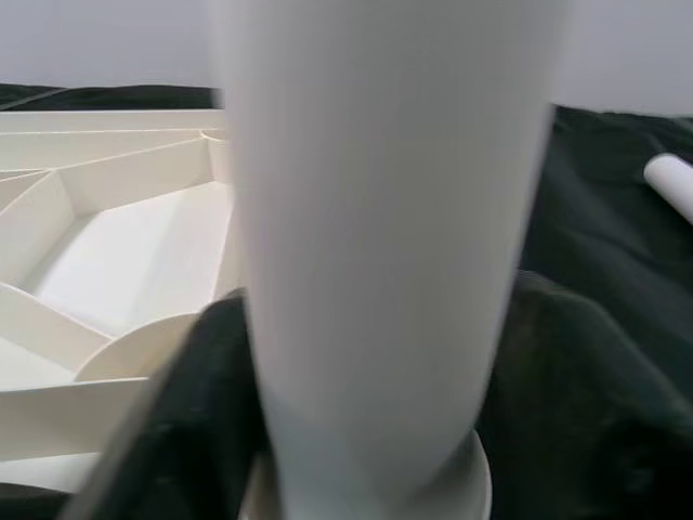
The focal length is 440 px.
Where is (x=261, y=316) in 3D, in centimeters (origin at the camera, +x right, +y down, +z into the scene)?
(-1.1, 0.8, 5.9)

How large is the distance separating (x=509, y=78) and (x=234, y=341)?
0.160 ft

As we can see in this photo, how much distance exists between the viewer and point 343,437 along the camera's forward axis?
6.0 centimetres

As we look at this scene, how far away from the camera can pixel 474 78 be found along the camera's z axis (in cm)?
5.0

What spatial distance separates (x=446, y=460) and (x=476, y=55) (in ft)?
0.181

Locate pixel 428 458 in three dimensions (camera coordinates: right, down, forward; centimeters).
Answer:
(1.2, 2.9, 6.3)

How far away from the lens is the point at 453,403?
6.0 cm

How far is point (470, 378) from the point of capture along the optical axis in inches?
2.39

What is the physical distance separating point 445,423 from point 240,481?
0.029m

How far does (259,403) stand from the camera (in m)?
0.065

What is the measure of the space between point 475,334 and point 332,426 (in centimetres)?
2.3

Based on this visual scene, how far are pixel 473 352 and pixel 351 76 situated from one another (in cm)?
3.9

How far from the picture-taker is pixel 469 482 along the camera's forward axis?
70 millimetres

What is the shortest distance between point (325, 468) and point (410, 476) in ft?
0.041

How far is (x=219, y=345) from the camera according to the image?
6.1cm

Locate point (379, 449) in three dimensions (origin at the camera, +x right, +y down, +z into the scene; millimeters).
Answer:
(5, 27, 61)

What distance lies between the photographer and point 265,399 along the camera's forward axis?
0.064 meters

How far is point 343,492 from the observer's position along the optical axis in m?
0.064
